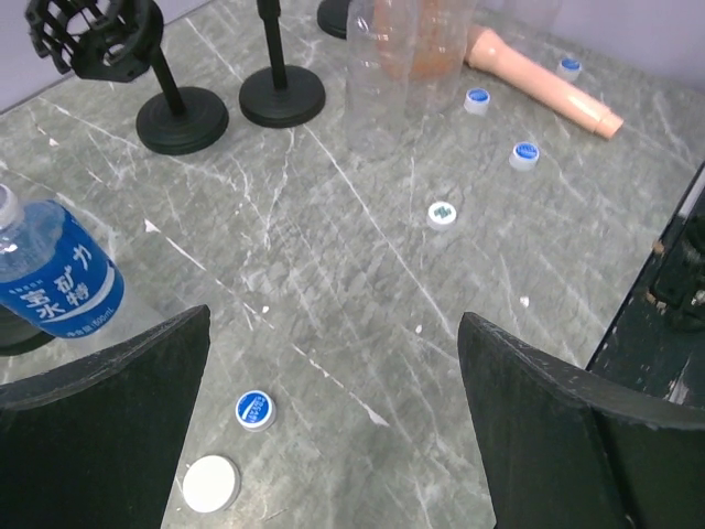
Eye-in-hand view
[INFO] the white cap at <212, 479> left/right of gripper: left
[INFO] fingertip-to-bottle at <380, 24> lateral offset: right by 2.7 cm
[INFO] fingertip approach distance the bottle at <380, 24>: 32.1 cm
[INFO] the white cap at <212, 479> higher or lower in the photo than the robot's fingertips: lower
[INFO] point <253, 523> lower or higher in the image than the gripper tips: lower
